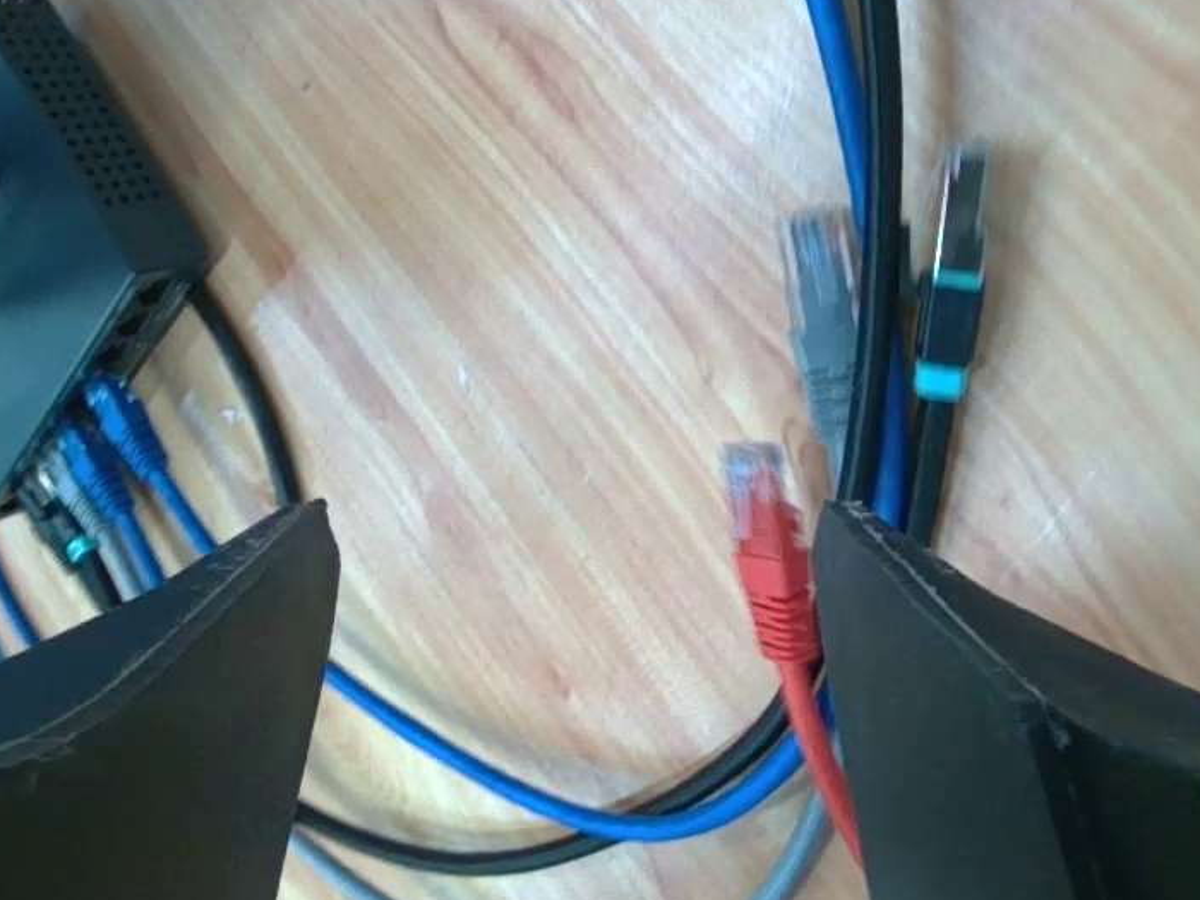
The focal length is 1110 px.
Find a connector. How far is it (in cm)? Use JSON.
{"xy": [950, 323], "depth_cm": 19.0}
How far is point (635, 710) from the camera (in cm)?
26.8
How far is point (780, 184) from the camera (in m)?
0.214
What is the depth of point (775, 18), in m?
0.207
